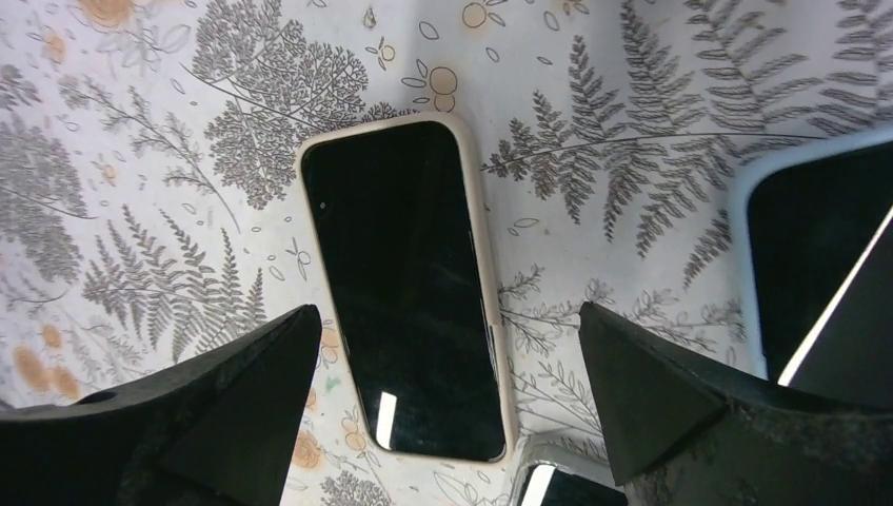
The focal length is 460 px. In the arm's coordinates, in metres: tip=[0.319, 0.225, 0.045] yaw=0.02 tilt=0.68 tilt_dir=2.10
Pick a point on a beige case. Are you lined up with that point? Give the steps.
Beige case: pixel (405, 285)
Spot straight below the gripper: (475, 286)
Gap right in the image ~ -0.030 m
Gap up in the image ~ -0.003 m
Image right, in the arm's axes = (cos(yaw), sin(yaw)) = (cos(0.02), sin(0.02)) = (1.000, 0.020)
Image up, in the arm's axes = (-sin(yaw), cos(yaw)) = (-0.020, 1.000)
Move = gap right * image right + gap up * image up = -0.030 * (1.000, 0.020) + (-0.003) * (-0.020, 1.000) = (-0.030, -0.004) m
New position = tip + move = (0.319, 0.225) + (-0.030, -0.004) = (0.289, 0.221) m
Length of the move = sqrt((-0.030)**2 + (-0.004)**2) = 0.030 m
Lined up (within 0.02 m)? 0.030 >= 0.02, so no
